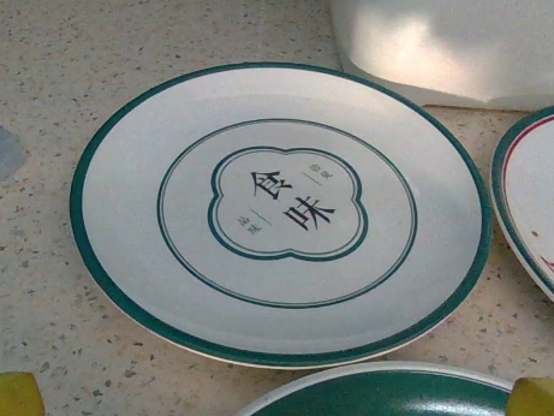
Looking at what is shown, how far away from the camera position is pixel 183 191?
222 millimetres

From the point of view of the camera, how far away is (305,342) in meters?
0.172

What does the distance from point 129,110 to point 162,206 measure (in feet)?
0.185

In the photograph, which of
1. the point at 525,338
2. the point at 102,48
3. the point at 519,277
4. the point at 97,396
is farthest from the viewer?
the point at 102,48

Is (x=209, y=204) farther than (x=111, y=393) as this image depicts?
Yes

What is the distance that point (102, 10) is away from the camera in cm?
34.3

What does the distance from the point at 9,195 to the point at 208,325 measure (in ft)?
0.390

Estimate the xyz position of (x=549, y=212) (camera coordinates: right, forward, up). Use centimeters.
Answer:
(12.7, 21.9, -0.2)

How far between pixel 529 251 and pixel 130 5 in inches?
12.32

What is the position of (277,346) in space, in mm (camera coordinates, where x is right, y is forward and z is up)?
(0, 168, -51)

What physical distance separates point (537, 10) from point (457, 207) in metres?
0.104

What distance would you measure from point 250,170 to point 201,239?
0.050 metres

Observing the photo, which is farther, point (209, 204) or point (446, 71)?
point (446, 71)

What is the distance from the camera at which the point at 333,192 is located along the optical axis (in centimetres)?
22.8

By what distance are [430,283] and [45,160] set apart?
0.191 meters

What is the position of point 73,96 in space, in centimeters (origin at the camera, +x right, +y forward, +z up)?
(-11.7, 26.9, 6.4)

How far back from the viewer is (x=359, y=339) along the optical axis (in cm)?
17.0

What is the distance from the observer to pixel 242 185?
22.7cm

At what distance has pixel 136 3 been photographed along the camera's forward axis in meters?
0.353

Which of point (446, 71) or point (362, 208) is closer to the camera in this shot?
point (362, 208)

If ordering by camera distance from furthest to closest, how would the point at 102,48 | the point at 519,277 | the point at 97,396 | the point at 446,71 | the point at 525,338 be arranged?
1. the point at 102,48
2. the point at 446,71
3. the point at 519,277
4. the point at 525,338
5. the point at 97,396

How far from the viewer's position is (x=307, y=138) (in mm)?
254

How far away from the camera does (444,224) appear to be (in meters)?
0.217
